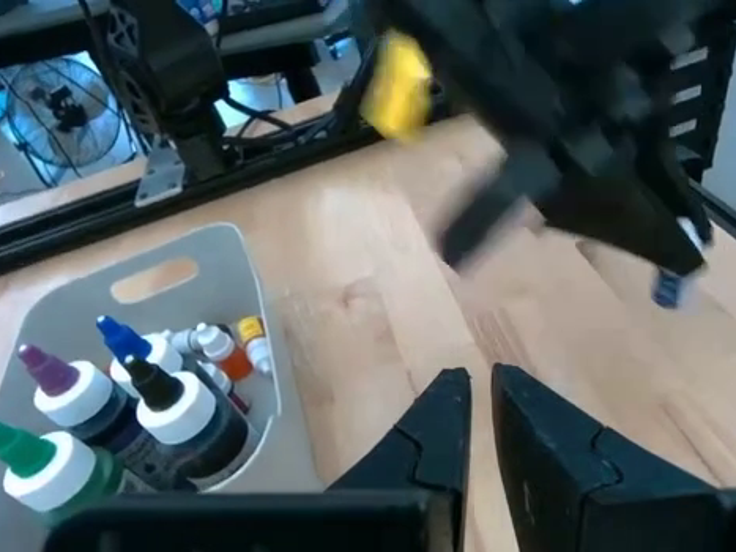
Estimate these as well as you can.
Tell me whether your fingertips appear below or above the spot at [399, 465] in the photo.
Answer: above
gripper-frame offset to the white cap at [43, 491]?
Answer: 16.0 centimetres left, then 8.5 centimetres down, then 6.0 centimetres forward
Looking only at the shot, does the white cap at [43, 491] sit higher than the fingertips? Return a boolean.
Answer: false
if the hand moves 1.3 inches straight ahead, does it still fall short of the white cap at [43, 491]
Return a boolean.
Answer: true
